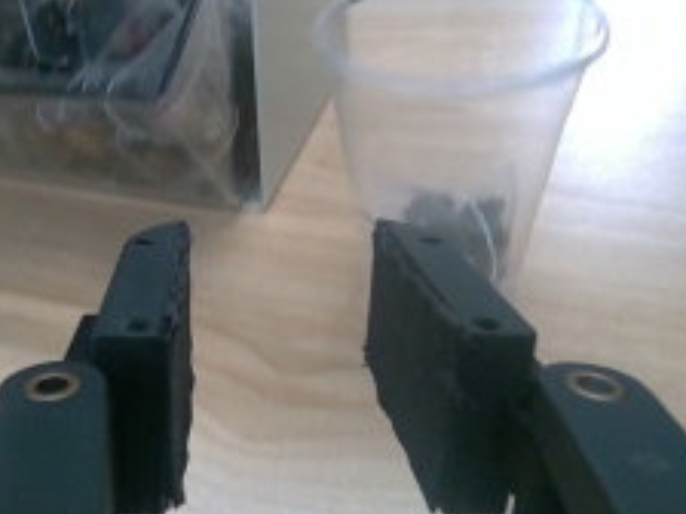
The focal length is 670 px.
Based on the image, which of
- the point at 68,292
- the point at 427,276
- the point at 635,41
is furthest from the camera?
the point at 635,41

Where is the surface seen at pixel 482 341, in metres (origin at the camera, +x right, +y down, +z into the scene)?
(0.015, 0.009, 0.077)

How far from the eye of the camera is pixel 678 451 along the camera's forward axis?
6.6 centimetres

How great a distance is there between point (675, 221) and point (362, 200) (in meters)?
0.12

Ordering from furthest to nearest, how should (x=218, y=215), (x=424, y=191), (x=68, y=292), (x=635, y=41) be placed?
(x=635, y=41) → (x=218, y=215) → (x=68, y=292) → (x=424, y=191)

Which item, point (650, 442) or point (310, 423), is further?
point (310, 423)

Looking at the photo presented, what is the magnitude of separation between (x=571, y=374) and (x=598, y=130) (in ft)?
0.78

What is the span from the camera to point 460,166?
0.556ft

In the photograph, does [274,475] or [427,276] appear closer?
[427,276]

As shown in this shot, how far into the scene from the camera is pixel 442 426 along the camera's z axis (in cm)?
8.3

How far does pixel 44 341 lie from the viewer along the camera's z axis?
21.9 centimetres

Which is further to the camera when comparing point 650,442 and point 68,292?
point 68,292

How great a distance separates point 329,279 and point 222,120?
2.68 inches

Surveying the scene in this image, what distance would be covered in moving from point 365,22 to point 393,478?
12.3 centimetres

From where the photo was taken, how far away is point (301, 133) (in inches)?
11.54

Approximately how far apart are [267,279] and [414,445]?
0.15m

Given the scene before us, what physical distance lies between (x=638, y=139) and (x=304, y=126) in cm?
13.3

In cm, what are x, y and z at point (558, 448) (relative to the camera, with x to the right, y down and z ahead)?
(2.1, 1.9, 7.0)

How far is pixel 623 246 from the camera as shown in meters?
0.24

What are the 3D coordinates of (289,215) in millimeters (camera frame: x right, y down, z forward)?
(-22, -16, 263)

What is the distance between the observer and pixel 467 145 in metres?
0.16

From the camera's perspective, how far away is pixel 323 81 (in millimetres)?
309

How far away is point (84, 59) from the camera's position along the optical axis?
10.22 inches
